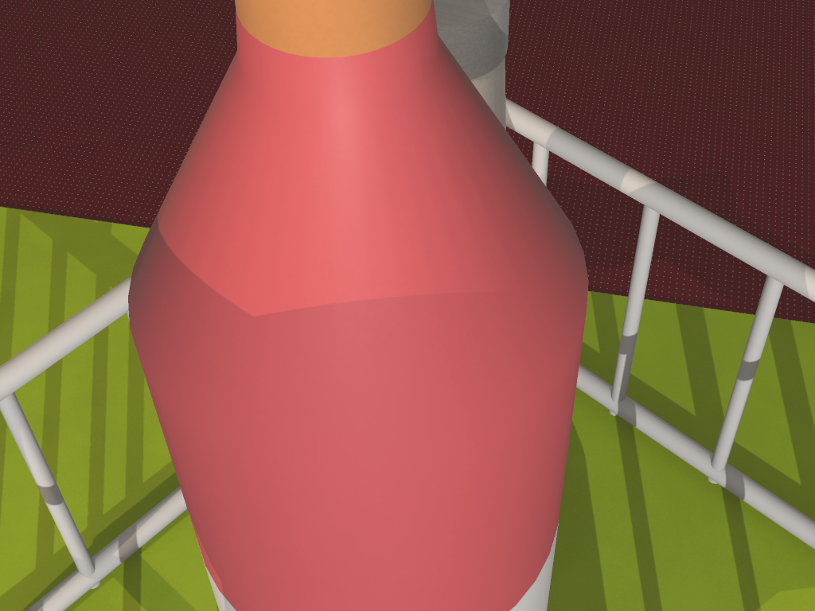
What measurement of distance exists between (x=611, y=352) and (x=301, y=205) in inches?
13.56

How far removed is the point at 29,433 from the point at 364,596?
175mm

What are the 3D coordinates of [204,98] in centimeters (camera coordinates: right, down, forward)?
(-29.2, -29.8, 170.0)

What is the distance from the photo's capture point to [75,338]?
36.0 cm

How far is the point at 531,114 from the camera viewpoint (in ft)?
1.38

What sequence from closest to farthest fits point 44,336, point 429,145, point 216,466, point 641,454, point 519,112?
1. point 429,145
2. point 216,466
3. point 44,336
4. point 519,112
5. point 641,454

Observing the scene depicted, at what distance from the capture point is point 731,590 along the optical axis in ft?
1.43

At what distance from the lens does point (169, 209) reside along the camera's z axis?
20.9 cm

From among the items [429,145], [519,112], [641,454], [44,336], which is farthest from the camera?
[641,454]

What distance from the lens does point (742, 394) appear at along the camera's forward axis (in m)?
0.42

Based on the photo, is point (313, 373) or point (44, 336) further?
point (44, 336)

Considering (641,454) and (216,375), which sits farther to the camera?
(641,454)

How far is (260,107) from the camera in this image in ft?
0.59

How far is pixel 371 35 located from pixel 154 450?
342 mm

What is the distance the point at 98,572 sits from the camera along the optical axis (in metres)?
0.44

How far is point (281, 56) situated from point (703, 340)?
0.37m

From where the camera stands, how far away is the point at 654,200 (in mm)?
392

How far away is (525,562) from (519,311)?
76mm

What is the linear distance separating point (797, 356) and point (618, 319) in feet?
0.25

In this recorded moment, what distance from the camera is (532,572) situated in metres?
0.26

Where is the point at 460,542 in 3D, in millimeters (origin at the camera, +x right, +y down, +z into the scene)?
(10, 45, 226)

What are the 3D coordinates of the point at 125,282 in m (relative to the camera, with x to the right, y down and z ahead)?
(-0.089, -0.007, 0.372)
